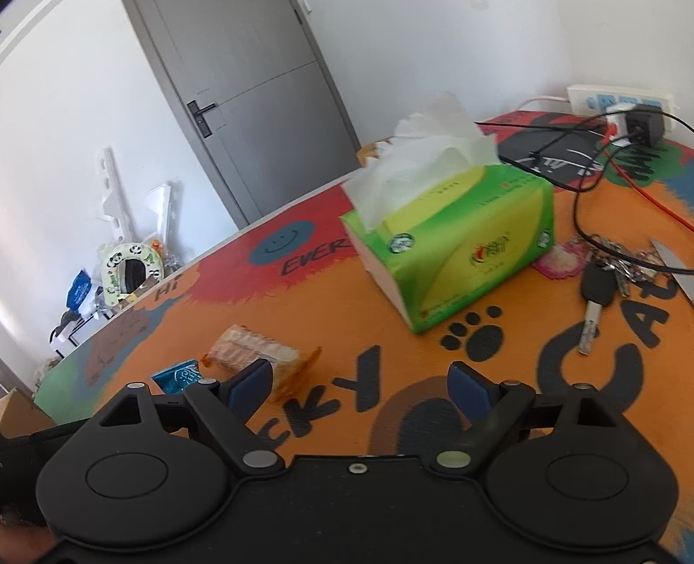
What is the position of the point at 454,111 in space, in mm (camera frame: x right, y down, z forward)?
(75, -121, 202)

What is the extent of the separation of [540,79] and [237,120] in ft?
5.055

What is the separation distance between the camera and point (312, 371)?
223 mm

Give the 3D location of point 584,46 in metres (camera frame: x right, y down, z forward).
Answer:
(0.379, -0.385, 0.321)

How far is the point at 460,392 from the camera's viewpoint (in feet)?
0.370

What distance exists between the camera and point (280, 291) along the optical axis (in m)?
0.323

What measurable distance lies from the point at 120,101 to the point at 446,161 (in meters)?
1.916

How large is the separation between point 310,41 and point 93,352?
5.823ft

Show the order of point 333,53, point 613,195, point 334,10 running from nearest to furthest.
point 613,195
point 334,10
point 333,53

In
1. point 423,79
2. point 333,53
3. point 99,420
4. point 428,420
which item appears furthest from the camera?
point 333,53

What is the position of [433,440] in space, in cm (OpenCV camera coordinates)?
(4.4, 8.1, 15.1)

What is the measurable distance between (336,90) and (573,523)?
1.947 metres

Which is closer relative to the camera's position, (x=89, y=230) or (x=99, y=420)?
(x=99, y=420)

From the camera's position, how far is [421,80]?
86.4 cm

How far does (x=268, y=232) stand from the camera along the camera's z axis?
45.5 centimetres

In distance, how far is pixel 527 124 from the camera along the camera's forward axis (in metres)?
0.437

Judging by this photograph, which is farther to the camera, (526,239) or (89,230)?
(89,230)

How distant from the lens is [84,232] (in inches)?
59.78

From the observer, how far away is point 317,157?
71.04 inches

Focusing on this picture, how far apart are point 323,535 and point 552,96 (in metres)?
0.636

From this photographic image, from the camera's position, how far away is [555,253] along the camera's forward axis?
0.210 m

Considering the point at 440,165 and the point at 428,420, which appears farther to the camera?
the point at 440,165

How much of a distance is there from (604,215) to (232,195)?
1817 mm
